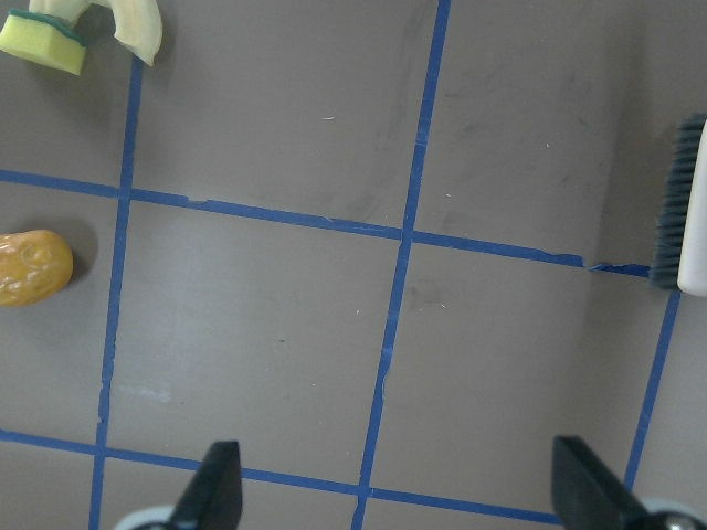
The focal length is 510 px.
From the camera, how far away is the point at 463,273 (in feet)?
1.459

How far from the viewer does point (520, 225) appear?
0.438 m

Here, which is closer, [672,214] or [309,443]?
[672,214]

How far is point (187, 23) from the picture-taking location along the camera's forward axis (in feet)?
1.384

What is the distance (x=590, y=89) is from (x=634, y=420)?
293mm

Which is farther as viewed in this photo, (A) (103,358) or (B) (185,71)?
(A) (103,358)

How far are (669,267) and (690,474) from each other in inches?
7.95

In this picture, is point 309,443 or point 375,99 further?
point 309,443

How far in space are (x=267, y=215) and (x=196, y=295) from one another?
0.314ft

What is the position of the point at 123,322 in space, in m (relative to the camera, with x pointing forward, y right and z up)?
(0.457, -0.207, -0.050)

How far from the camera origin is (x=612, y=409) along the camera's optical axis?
459mm

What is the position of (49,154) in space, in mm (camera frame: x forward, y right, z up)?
(438, -262, 97)

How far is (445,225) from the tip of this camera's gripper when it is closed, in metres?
0.301

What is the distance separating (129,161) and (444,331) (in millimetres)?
309

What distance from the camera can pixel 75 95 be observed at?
43.2 cm

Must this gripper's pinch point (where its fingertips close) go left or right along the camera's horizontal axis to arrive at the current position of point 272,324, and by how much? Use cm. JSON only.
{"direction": "left", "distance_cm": 8.5}

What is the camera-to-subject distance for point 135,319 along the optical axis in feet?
1.498

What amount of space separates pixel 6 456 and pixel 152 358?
6.90 inches

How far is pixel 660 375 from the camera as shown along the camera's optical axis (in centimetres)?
45.4

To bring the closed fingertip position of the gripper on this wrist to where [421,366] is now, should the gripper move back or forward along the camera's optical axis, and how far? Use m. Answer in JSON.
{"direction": "forward", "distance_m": 0.297}

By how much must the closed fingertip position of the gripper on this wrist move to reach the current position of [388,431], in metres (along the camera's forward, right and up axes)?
(0.306, 0.018, -0.092)

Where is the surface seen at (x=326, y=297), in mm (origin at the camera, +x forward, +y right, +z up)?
(450, -25, -27)

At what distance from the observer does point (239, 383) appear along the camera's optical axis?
1.518ft

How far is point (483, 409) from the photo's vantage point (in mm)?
462

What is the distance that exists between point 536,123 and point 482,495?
0.336 m
